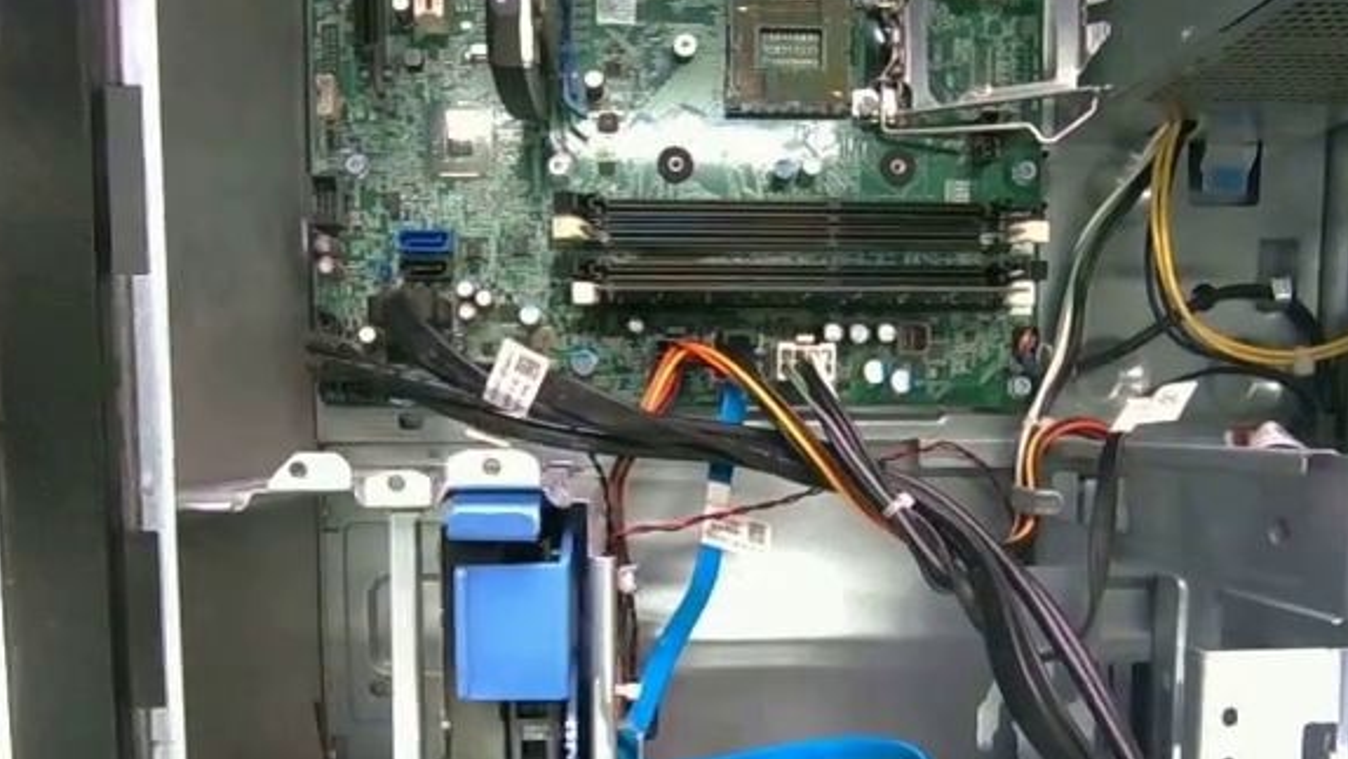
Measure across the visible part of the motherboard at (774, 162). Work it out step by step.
Real size ≈ 24.5 cm
Edges: (311, 162), (1041, 162)
Size in the image = 1041 - 311 = 730 px
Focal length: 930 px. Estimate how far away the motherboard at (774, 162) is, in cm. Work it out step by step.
Distance from the camera = focal length * real size / size in the image = 930 * 24.5 / 730 = 31.2 cm
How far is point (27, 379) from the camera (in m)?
0.155
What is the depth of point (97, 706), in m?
0.159
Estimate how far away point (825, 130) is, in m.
0.311
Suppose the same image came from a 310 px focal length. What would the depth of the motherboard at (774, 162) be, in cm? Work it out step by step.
Distance from the camera = focal length * real size / size in the image = 310 * 24.5 / 730 = 10.4 cm
